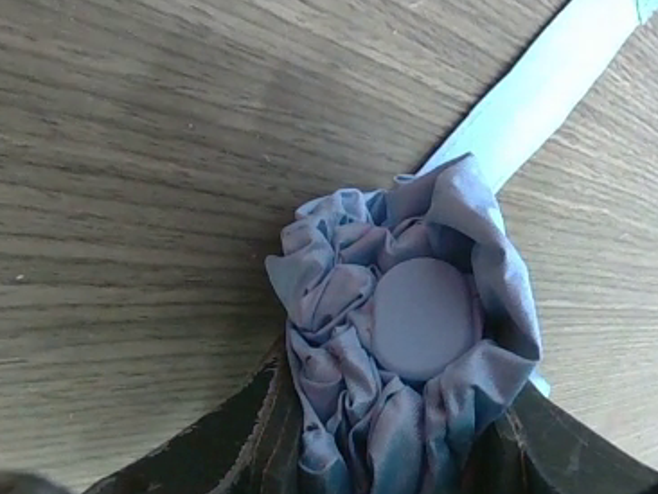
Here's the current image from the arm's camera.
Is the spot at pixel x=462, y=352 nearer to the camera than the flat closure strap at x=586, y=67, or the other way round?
the spot at pixel x=462, y=352
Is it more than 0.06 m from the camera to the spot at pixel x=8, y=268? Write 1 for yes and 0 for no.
1
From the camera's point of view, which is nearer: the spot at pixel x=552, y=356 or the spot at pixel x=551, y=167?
the spot at pixel x=551, y=167
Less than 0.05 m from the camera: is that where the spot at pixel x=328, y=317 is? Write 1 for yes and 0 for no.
0
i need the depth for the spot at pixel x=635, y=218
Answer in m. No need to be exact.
0.25 m
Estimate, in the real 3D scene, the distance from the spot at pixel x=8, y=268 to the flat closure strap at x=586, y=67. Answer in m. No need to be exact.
0.15 m
